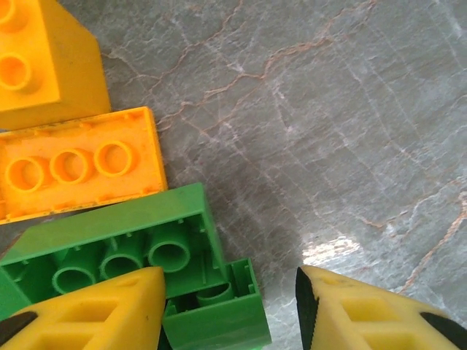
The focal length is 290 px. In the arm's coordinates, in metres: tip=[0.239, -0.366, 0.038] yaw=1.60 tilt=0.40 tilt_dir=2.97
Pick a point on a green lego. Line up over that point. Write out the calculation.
Green lego: at (222, 316)
Going straight down, the gripper lands at: (233, 281)
Error right in the picture ≈ -0.004 m
Error up in the picture ≈ -0.009 m
Picture right, in the arm's axes = (cos(yaw), sin(yaw)) = (cos(1.60), sin(1.60)) = (-0.029, 1.000)
Picture up, in the arm's axes = (-sin(yaw), cos(yaw)) = (-1.000, -0.029)
Move = error right * picture right + error up * picture up = -0.004 * (-0.029, 1.000) + (-0.009) * (-1.000, -0.029) = (0.009, -0.004) m
New position = tip + move = (0.239, -0.366) + (0.009, -0.004) = (0.248, -0.370) m
Distance to move = sqrt(0.009^2 + (-0.004)^2) = 0.010 m
Lined up to begin with (within 0.02 m)? 0.010 < 0.02, so yes
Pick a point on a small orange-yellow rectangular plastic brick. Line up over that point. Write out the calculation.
Small orange-yellow rectangular plastic brick: at (90, 162)
Going straight down, the gripper lands at: (233, 281)
Error right in the picture ≈ -0.050 m
Error up in the picture ≈ 0.039 m
Picture right, in the arm's axes = (cos(yaw), sin(yaw)) = (cos(1.60), sin(1.60)) = (-0.029, 1.000)
Picture up, in the arm's axes = (-sin(yaw), cos(yaw)) = (-1.000, -0.029)
Move = error right * picture right + error up * picture up = -0.050 * (-0.029, 1.000) + 0.039 * (-1.000, -0.029) = (-0.038, -0.051) m
New position = tip + move = (0.239, -0.366) + (-0.038, -0.051) = (0.201, -0.417) m
Distance to move = sqrt((-0.038)^2 + (-0.051)^2) = 0.064 m
Lined up to begin with (within 0.02 m)? 0.064 >= 0.02, so no
